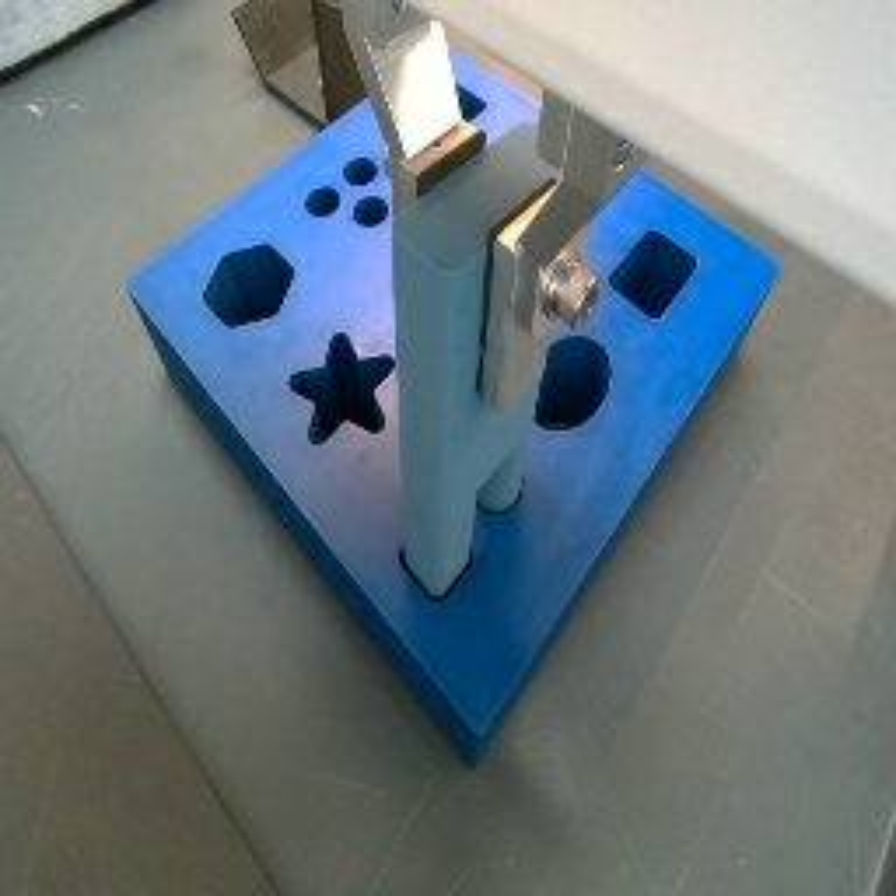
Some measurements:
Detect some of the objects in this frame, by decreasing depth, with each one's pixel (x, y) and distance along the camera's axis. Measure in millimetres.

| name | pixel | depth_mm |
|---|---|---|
| brown metal bracket | [299, 50] | 424 |
| blue shape sorter block | [295, 271] | 267 |

